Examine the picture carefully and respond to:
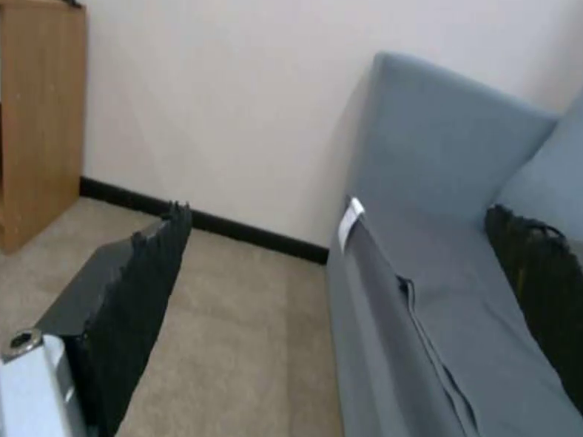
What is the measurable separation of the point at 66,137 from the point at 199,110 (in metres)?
0.37

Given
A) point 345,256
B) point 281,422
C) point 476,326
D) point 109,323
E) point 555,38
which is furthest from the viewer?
point 555,38

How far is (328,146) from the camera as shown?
116.0cm

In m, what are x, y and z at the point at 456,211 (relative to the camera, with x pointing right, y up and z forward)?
(0.478, 0.014, 1.013)

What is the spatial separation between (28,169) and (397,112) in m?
0.95

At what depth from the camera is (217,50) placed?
1.07 m

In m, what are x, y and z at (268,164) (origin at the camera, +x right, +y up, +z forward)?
(-0.073, 0.131, 1.175)

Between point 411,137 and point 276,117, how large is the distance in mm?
412

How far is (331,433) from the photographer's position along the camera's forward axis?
0.74 metres

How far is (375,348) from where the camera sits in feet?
1.96

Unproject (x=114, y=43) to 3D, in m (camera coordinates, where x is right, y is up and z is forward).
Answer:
(-0.506, 0.376, 1.059)

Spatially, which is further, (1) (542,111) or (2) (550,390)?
(1) (542,111)

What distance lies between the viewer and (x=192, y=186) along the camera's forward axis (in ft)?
3.91

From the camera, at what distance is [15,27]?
0.79 metres

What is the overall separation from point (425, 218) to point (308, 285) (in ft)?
1.33

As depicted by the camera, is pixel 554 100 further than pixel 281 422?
Yes

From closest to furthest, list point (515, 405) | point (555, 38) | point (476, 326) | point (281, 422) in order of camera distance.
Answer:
point (515, 405) < point (476, 326) < point (281, 422) < point (555, 38)

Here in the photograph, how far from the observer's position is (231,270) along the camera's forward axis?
108.7 centimetres

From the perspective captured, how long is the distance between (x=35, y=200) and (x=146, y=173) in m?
0.30

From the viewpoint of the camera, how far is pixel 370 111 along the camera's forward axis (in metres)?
1.03

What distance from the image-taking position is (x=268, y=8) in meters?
1.03

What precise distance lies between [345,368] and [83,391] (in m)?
0.72
